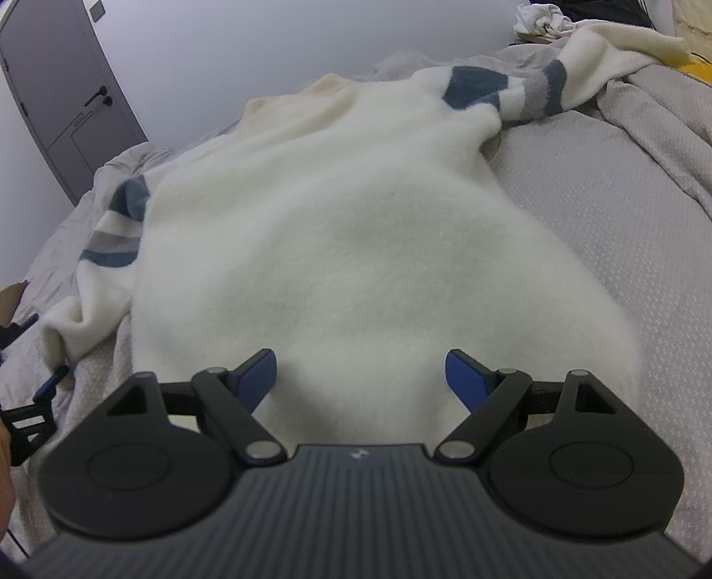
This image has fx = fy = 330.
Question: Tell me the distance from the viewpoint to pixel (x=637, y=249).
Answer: Looks like 18 cm.

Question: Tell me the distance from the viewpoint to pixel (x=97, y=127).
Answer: Looks like 128 cm.

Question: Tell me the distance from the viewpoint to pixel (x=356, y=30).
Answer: Looks like 93 cm.

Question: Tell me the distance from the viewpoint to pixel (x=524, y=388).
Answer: Looks like 8 cm.

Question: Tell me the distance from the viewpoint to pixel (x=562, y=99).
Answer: Looks like 31 cm.

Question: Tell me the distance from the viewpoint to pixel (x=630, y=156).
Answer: Looks like 25 cm.

